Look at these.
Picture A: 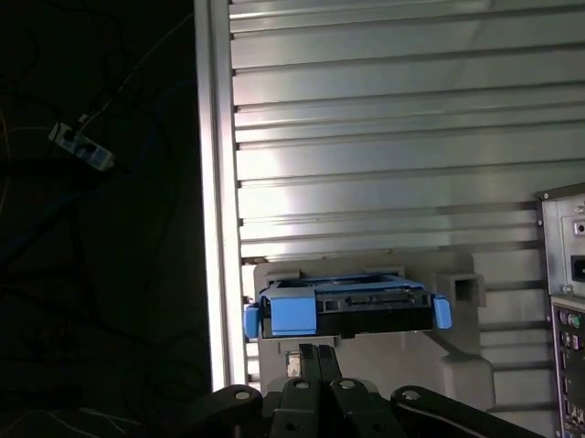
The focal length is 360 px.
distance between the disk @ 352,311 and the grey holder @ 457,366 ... 74 millimetres
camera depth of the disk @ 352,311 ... 211 millimetres
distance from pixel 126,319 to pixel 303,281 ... 1094 millimetres
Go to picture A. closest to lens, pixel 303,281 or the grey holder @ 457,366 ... the grey holder @ 457,366
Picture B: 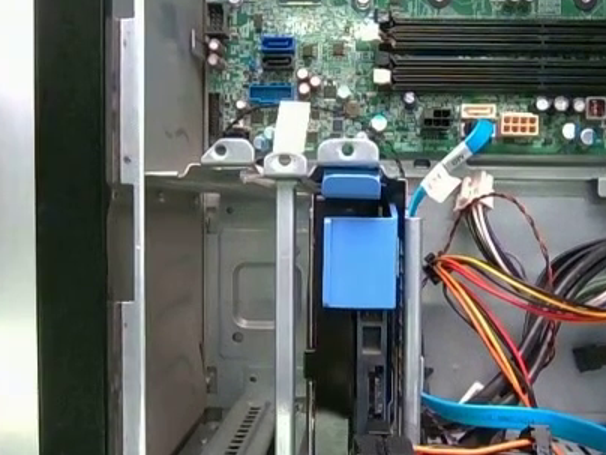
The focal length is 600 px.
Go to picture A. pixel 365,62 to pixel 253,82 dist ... 119 millimetres
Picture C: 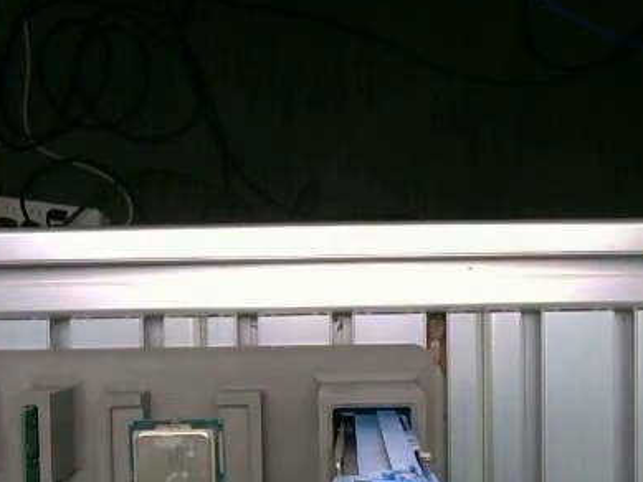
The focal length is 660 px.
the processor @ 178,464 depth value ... 252 millimetres
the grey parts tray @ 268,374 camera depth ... 265 millimetres
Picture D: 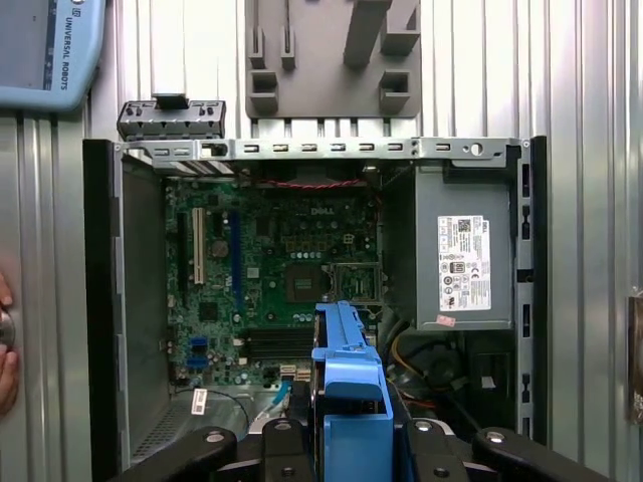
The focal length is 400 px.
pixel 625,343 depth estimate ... 493 millimetres
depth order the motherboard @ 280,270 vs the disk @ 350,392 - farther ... the motherboard
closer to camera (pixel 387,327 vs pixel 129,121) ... pixel 129,121
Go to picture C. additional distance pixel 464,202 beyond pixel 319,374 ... 852 millimetres
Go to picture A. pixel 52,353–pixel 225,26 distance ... 1304 millimetres
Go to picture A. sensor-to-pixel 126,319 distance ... 1219 millimetres
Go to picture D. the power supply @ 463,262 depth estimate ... 324 millimetres
